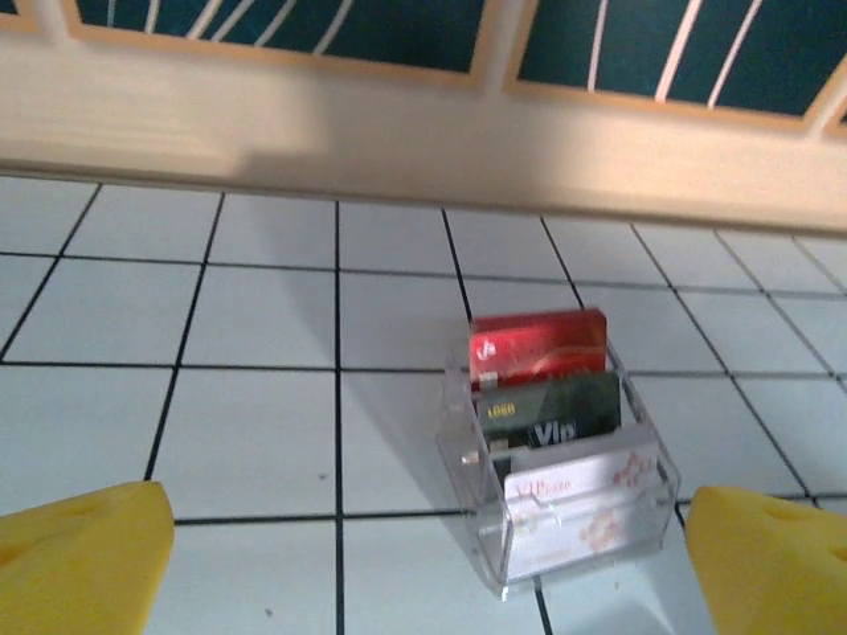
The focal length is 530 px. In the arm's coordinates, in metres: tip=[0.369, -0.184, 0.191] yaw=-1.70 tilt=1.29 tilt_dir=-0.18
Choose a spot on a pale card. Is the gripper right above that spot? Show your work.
Pale card: at (582, 496)
Going straight down, the gripper lands: below the image
Error right in the image ≈ 0.105 m
Error up in the image ≈ 0.085 m
Image right, in the arm's axes = (cos(yaw), sin(yaw)) = (cos(-1.70), sin(-1.70)) = (-0.129, -0.992)
Image up, in the arm's axes = (-sin(yaw), cos(yaw)) = (0.992, -0.129)
Move = error right * image right + error up * image up = 0.105 * (-0.129, -0.992) + 0.085 * (0.992, -0.129) = (0.071, -0.115) m
Goal = tip + move = (0.369, -0.184) + (0.071, -0.115) = (0.440, -0.299) m
Distance to move = sqrt(0.071^2 + (-0.115)^2) = 0.135 m
Lined up (within 0.02 m)? 0.135 >= 0.02, so no
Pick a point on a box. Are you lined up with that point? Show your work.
Box: at (556, 529)
Going straight down, the gripper lands: below the image
Error right in the image ≈ 0.091 m
Error up in the image ≈ 0.071 m
Image right, in the arm's axes = (cos(yaw), sin(yaw)) = (cos(-1.70), sin(-1.70)) = (-0.129, -0.992)
Image up, in the arm's axes = (-sin(yaw), cos(yaw)) = (0.992, -0.129)
Move = error right * image right + error up * image up = 0.091 * (-0.129, -0.992) + 0.071 * (0.992, -0.129) = (0.059, -0.099) m
Goal = tip + move = (0.369, -0.184) + (0.059, -0.099) = (0.428, -0.283) m
Distance to move = sqrt(0.059^2 + (-0.099)^2) = 0.115 m
Lined up (within 0.02 m)? 0.115 >= 0.02, so no
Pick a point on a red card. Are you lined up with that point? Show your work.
Red card: at (536, 347)
Going straight down, the gripper lands: below the image
Error right in the image ≈ 0.082 m
Error up in the image ≈ 0.157 m
Image right, in the arm's axes = (cos(yaw), sin(yaw)) = (cos(-1.70), sin(-1.70)) = (-0.129, -0.992)
Image up, in the arm's axes = (-sin(yaw), cos(yaw)) = (0.992, -0.129)
Move = error right * image right + error up * image up = 0.082 * (-0.129, -0.992) + 0.157 * (0.992, -0.129) = (0.145, -0.102) m
Goal = tip + move = (0.369, -0.184) + (0.145, -0.102) = (0.514, -0.286) m
Distance to move = sqrt(0.145^2 + (-0.102)^2) = 0.177 m
Lined up (within 0.02 m)? 0.177 >= 0.02, so no
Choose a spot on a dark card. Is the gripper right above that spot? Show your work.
Dark card: at (556, 413)
Going straight down, the gripper lands: below the image
Error right in the image ≈ 0.095 m
Error up in the image ≈ 0.127 m
Image right, in the arm's axes = (cos(yaw), sin(yaw)) = (cos(-1.70), sin(-1.70)) = (-0.129, -0.992)
Image up, in the arm's axes = (-sin(yaw), cos(yaw)) = (0.992, -0.129)
Move = error right * image right + error up * image up = 0.095 * (-0.129, -0.992) + 0.127 * (0.992, -0.129) = (0.114, -0.111) m
Goal = tip + move = (0.369, -0.184) + (0.114, -0.111) = (0.483, -0.295) m
Distance to move = sqrt(0.114^2 + (-0.111)^2) = 0.159 m
Lined up (within 0.02 m)? 0.159 >= 0.02, so no
